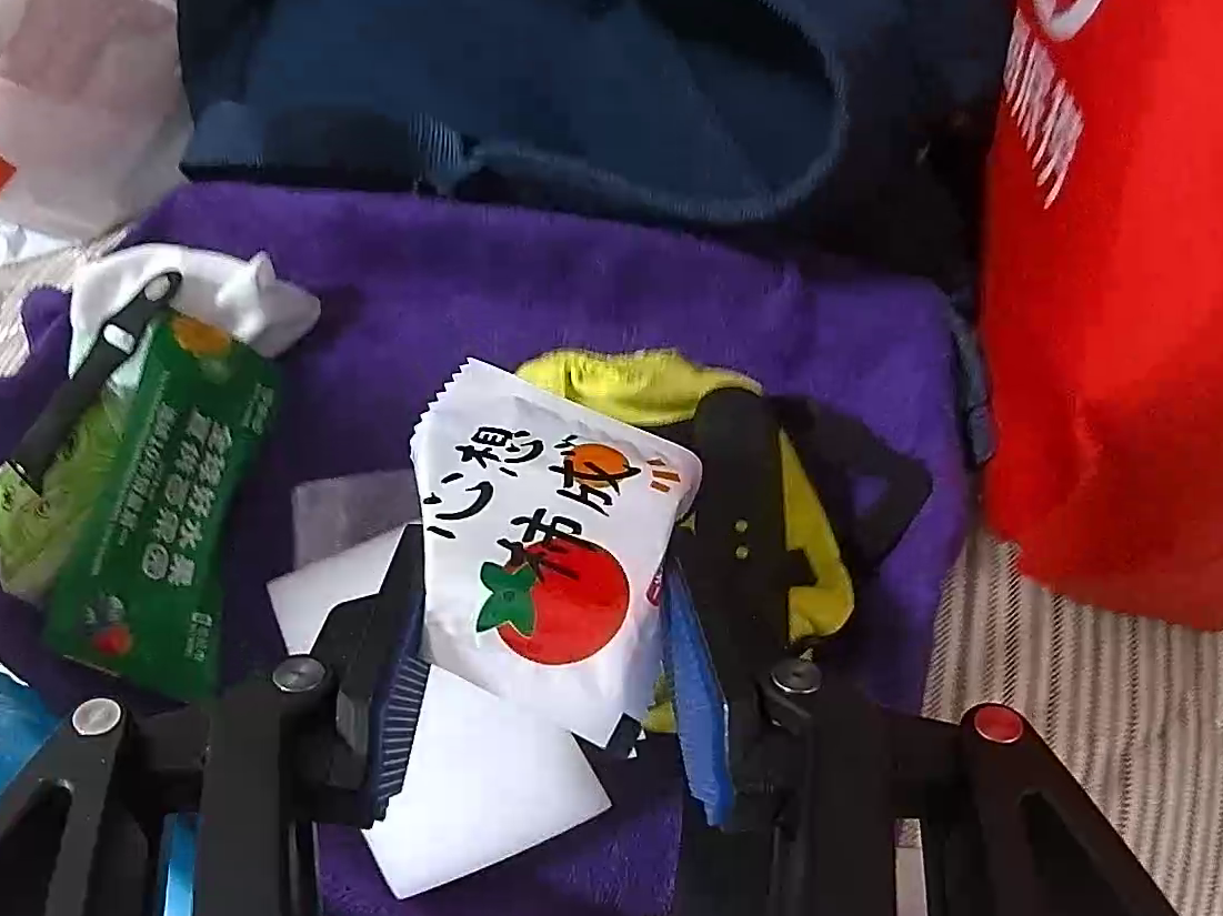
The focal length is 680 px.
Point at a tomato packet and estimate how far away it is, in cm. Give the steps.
Pixel: (555, 505)
Edges: (421, 503), (658, 603)
Apparent span = √((658 - 421)² + (603 - 503)²) = 257 px
Actual span ≈ 4.3 cm
Distance from the camera = focal length · actual span / apparent span = 680 · 4.3 / 257 = 11.4 cm
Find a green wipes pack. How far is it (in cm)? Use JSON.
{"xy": [136, 595], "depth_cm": 16.9}
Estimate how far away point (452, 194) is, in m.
0.24
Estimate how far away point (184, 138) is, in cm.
34.5
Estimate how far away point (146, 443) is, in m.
0.19
